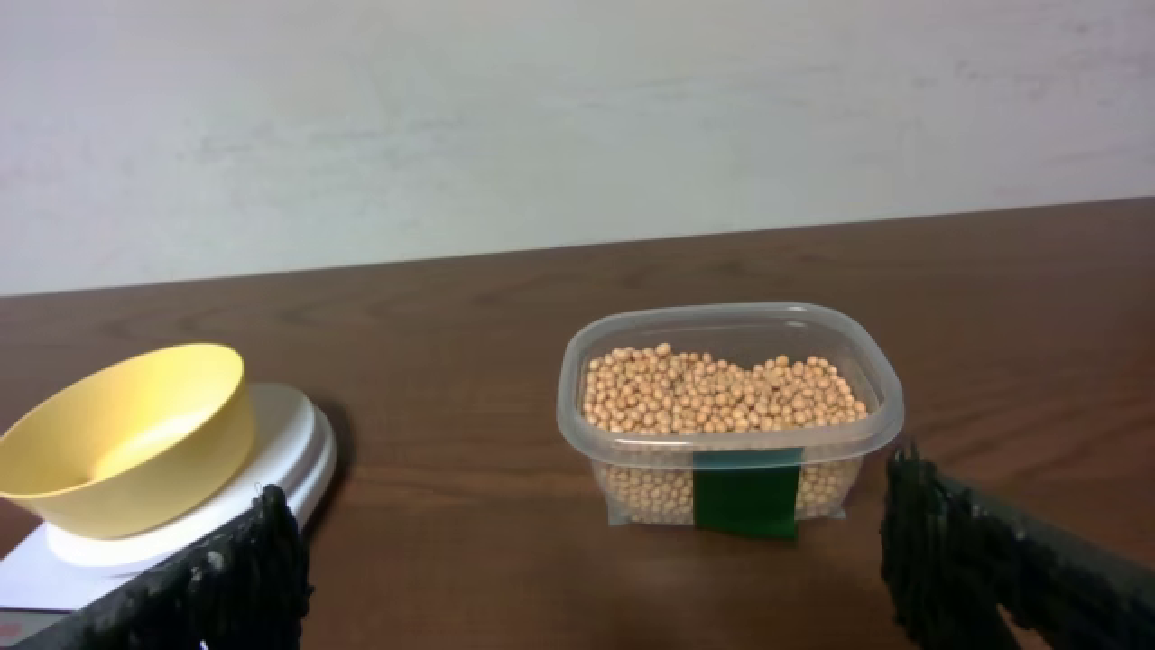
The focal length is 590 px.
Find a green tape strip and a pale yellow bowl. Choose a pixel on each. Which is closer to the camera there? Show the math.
Green tape strip: pixel (744, 497), depth ≈ 27.2 cm
Pale yellow bowl: pixel (127, 412), depth ≈ 34.0 cm
Comparison: 27.2 < 34.0
Closer to the camera: green tape strip
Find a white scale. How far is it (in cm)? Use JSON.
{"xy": [62, 569], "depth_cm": 29.4}
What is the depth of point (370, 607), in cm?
28.0
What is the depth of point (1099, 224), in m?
0.519
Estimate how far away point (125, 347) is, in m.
0.547
